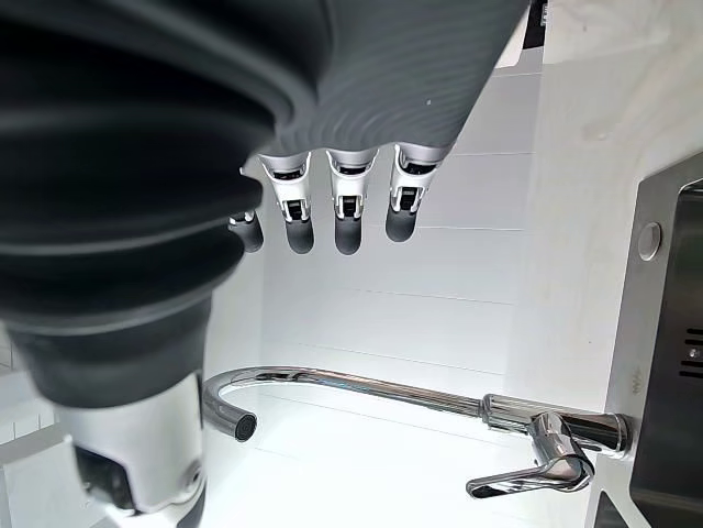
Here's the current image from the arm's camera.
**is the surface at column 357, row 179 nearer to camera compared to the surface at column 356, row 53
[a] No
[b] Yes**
a

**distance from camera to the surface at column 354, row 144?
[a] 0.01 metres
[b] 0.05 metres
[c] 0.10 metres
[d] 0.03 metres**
c

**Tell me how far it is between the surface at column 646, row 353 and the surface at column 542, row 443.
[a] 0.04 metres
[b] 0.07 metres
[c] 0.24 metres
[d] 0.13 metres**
d

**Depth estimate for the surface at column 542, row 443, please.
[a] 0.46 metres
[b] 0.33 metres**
b

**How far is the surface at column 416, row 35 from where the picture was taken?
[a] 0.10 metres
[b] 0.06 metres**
b

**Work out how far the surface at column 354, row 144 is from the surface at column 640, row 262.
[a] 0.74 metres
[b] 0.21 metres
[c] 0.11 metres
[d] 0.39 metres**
d

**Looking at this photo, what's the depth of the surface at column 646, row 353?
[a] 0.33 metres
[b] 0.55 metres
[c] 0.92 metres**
a

